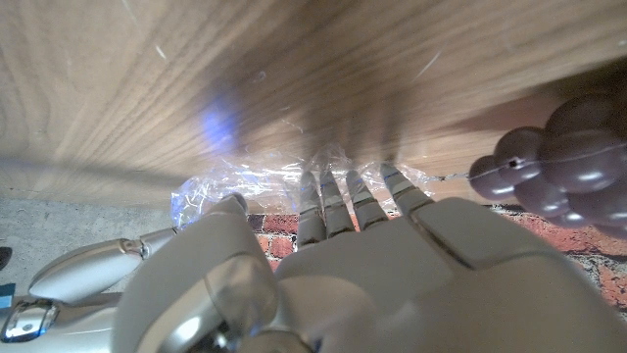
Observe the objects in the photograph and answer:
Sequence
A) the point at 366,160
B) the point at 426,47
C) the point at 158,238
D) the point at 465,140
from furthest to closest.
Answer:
the point at 158,238 → the point at 366,160 → the point at 465,140 → the point at 426,47

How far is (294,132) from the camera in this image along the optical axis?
5.40 inches

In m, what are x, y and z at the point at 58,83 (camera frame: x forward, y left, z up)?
(0.097, 0.112, 0.040)

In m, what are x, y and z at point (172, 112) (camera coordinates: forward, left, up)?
(0.118, 0.073, 0.035)

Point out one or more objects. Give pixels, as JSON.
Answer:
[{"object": "wrap", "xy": [265, 181]}]

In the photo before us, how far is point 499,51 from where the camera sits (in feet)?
0.239

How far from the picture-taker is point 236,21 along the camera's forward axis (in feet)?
0.214

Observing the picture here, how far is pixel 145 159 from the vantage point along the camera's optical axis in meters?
0.199

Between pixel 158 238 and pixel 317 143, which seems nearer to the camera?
pixel 317 143

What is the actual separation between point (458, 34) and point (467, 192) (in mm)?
292

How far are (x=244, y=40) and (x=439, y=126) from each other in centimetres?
11.0

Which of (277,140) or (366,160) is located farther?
(366,160)

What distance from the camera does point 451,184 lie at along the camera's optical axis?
256 mm

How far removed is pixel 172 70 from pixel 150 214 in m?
0.842

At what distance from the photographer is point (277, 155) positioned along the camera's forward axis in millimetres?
173

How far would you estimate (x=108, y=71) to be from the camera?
0.088 metres

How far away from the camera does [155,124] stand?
0.131 metres

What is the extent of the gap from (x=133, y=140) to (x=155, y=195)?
0.315m
